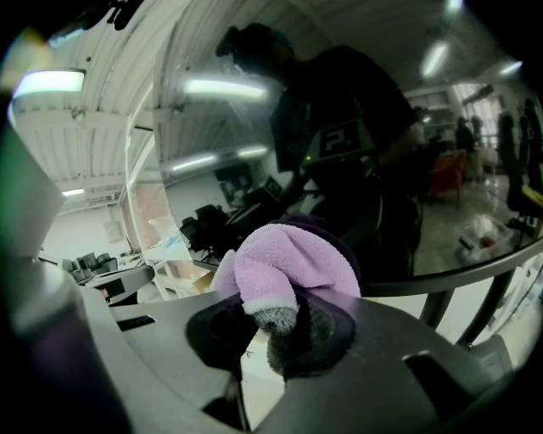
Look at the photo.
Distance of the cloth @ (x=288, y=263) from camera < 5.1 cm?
no
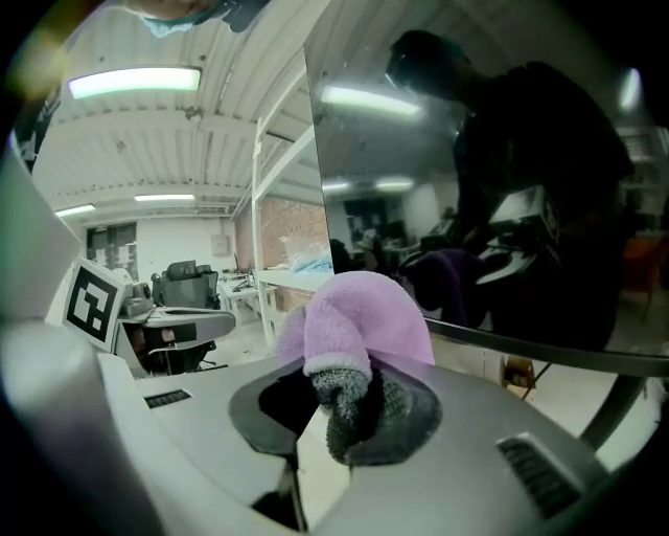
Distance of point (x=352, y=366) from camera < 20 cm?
yes
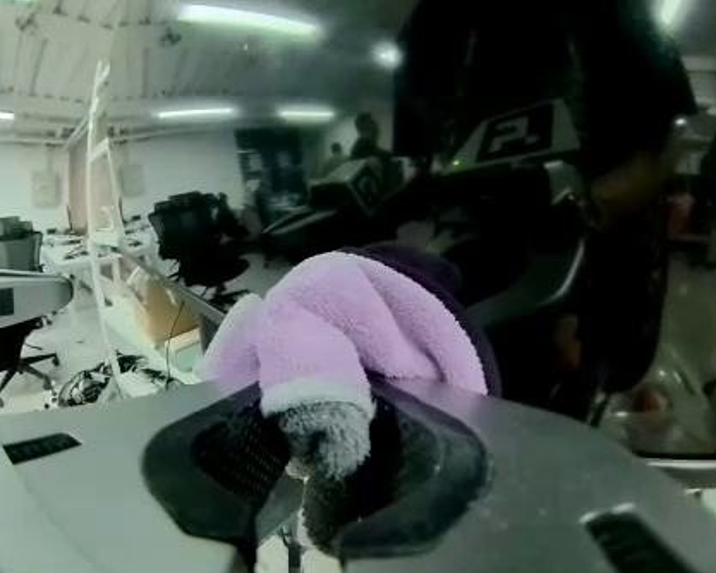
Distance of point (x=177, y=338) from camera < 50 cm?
no
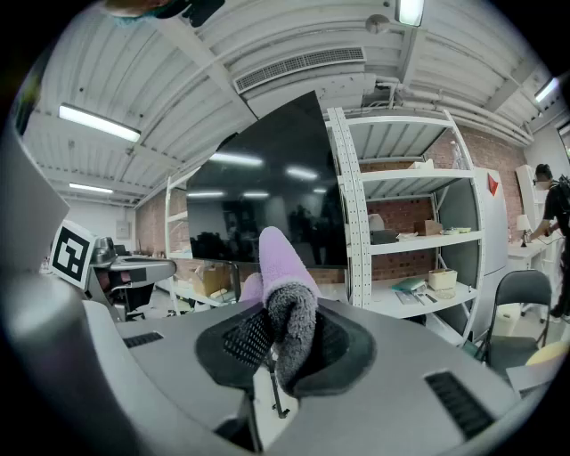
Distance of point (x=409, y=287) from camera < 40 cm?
no
